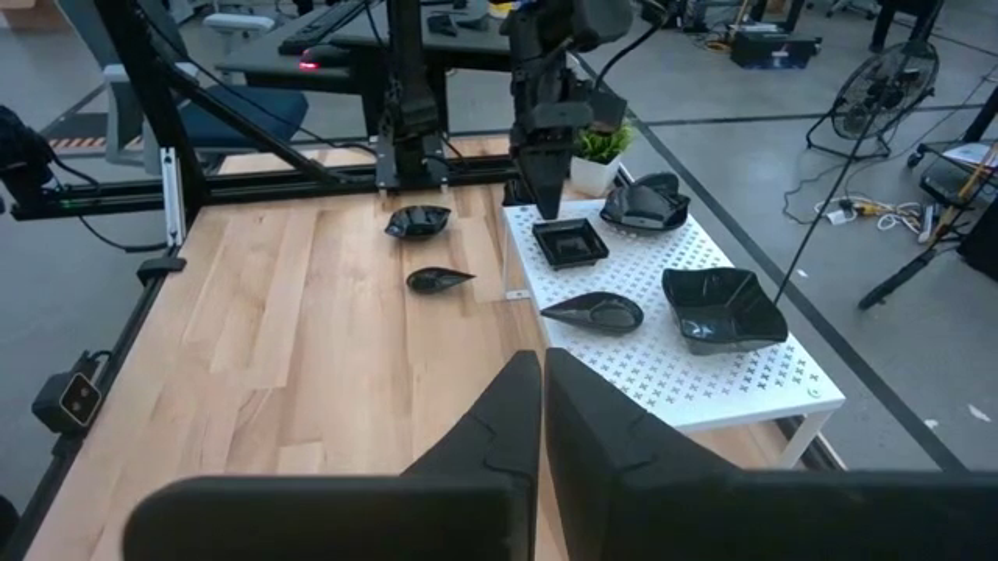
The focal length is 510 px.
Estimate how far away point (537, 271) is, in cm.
51.1
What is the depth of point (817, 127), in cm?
314.5
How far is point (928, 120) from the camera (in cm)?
323.7
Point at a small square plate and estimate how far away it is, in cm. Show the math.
Position in the image: (573, 248)
Edges: (541, 247), (601, 238)
Size in pixels = sqrt((601 - 541)^2 + (247 - 238)^2) = 61 px
Physical size: about 6.4 cm
Depth = focal length * physical size / size in pixels = 510 * 6.4 / 61 = 53.5 cm
